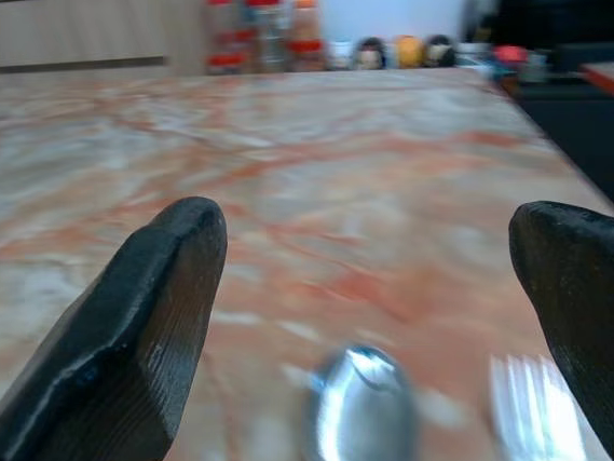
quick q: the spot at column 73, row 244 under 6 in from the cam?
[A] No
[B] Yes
A
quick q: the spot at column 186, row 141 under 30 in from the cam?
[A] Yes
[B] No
A
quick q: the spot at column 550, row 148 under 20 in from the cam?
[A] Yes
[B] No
A
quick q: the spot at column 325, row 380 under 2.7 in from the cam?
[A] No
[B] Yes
A
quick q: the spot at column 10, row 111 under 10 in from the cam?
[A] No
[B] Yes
A
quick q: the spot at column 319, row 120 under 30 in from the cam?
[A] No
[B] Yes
B
